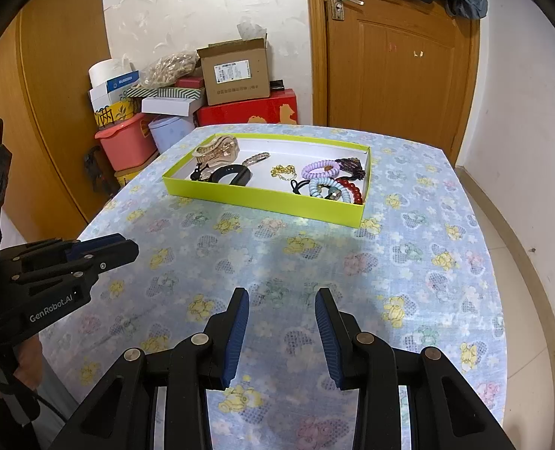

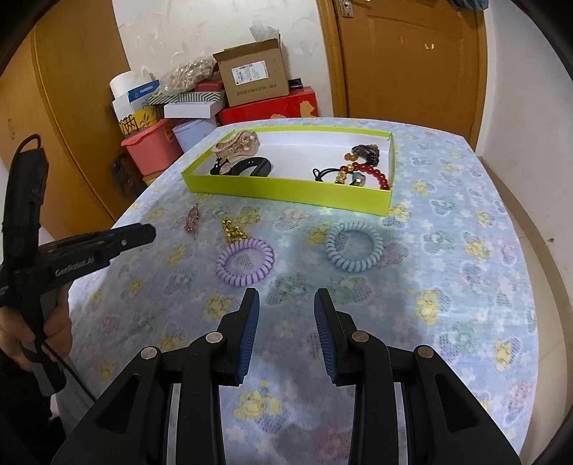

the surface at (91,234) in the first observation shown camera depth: 28.0 cm
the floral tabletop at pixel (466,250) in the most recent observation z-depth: 15.9 cm
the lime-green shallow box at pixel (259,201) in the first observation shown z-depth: 26.8 cm
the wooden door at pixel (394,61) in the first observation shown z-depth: 73.6 cm
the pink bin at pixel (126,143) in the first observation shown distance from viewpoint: 74.0 cm
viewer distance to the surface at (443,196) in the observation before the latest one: 27.4 cm
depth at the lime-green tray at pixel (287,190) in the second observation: 23.2 cm
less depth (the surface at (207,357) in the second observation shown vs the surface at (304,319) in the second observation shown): the surface at (207,357) in the second observation shown
